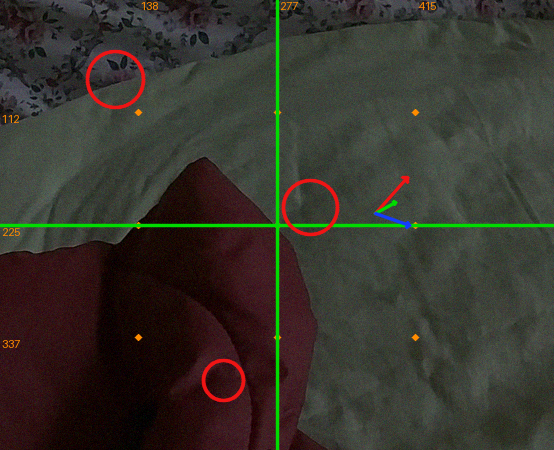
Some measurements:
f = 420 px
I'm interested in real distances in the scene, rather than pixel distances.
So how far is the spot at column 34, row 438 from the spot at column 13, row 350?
Roughly 3.1 centimeters

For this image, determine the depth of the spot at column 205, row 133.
Roughly 30.4 centimeters

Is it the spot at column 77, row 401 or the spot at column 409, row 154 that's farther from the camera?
The spot at column 409, row 154

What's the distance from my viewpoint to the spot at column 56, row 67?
Roughly 33.5 centimeters

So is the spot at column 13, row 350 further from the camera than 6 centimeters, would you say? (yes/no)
Yes

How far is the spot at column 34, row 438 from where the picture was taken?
Roughly 10.0 centimeters

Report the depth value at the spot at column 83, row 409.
Roughly 11.0 centimeters

